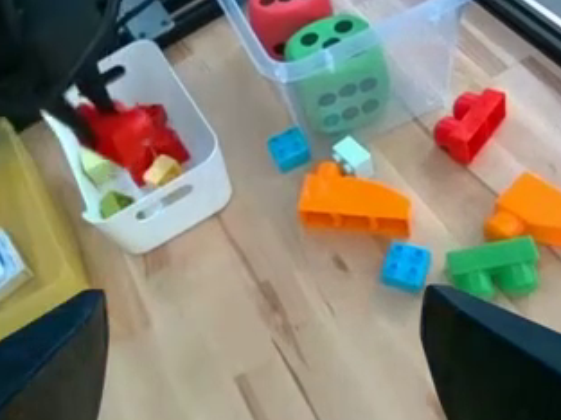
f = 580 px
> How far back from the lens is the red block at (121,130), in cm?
44.6
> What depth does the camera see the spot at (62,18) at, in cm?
31.3
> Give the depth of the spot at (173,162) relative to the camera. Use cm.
54.3
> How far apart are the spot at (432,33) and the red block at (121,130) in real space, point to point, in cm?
25.6
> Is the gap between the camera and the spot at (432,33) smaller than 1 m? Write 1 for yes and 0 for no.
1
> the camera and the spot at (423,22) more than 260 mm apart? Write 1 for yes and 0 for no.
1
